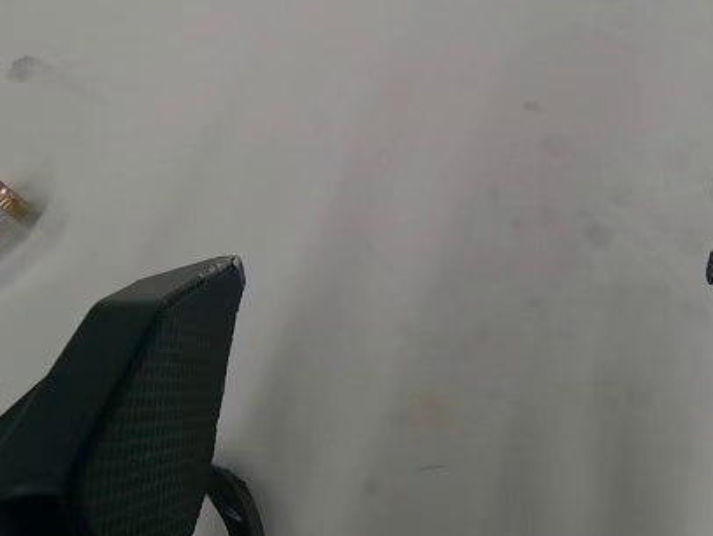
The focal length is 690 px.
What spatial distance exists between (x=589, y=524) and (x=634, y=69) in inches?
5.23

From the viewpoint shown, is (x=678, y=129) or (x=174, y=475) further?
(x=678, y=129)

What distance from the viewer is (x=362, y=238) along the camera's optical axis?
0.189 meters

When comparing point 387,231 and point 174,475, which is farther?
point 387,231

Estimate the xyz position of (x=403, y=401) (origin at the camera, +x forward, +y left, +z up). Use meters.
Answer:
(0.172, -0.012, -0.032)

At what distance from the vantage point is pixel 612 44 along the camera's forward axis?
0.207 meters

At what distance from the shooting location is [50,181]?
200 millimetres

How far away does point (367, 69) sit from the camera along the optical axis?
0.208 m

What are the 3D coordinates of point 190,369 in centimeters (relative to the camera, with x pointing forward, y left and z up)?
(8.4, 1.9, -1.2)

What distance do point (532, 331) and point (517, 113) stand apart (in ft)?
0.219

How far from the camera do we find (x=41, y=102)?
211mm

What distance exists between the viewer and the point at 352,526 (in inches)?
6.37

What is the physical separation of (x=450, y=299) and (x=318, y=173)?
0.172ft

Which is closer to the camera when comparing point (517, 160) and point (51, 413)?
point (51, 413)

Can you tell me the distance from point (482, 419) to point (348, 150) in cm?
8.3

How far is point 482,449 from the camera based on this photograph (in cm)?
16.6

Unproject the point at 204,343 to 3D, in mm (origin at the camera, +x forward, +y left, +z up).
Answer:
(90, 19, -9)

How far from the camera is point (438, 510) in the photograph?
16.1cm

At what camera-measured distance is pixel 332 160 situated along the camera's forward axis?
0.648 feet

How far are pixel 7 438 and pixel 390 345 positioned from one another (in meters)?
0.120

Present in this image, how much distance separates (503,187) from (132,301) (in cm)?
13.4
